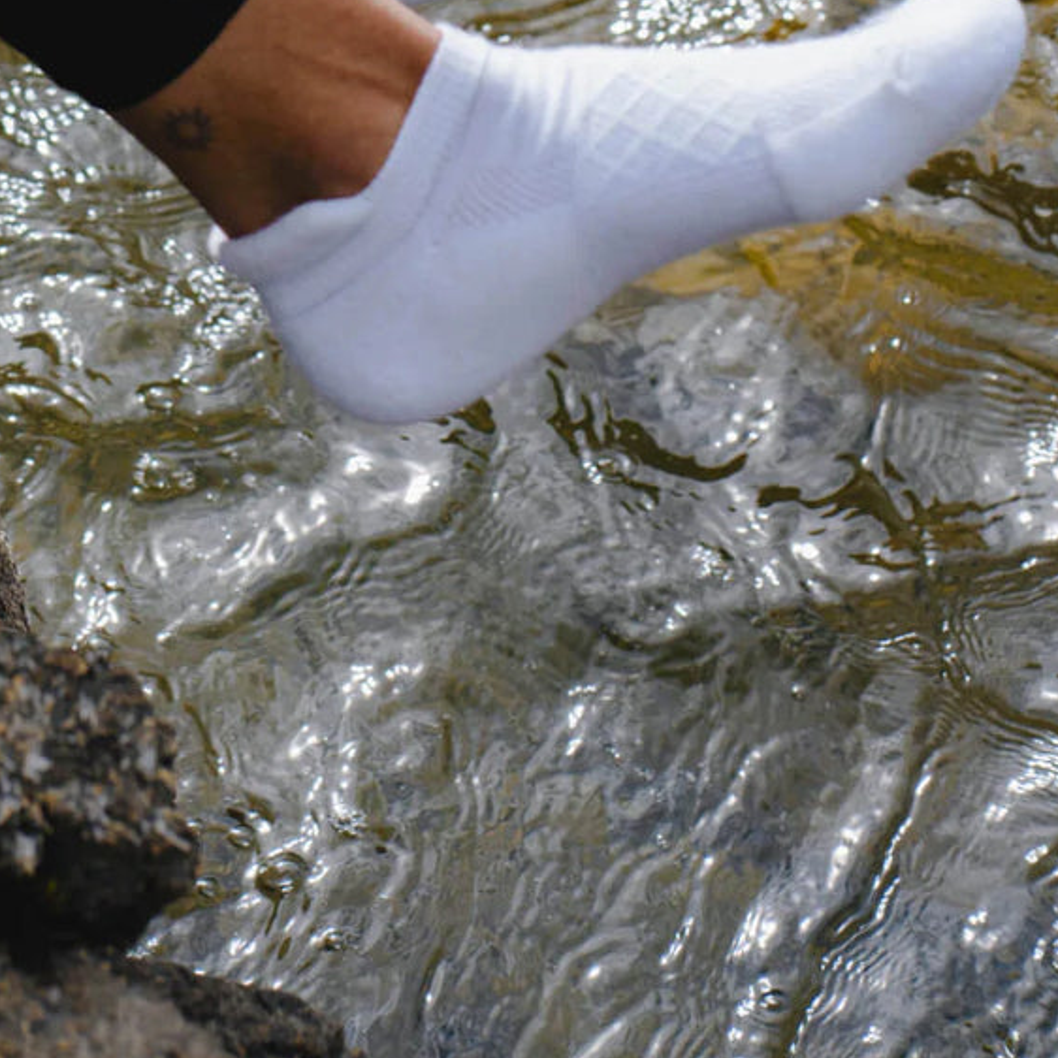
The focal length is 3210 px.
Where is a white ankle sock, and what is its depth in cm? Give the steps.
Pixel: (599, 185)
Edge pixels: (270, 313), (1025, 27)
Span in the image = √((1025 - 270)² + (313 - 27)²) = 807 px
Physical span ≈ 23.0 cm
Distance = focal length · physical span / span in the image = 3210 · 23.0 / 807 = 91.5 cm
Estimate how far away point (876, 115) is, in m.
0.91
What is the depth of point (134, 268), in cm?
114.0
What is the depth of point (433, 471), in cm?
104.9
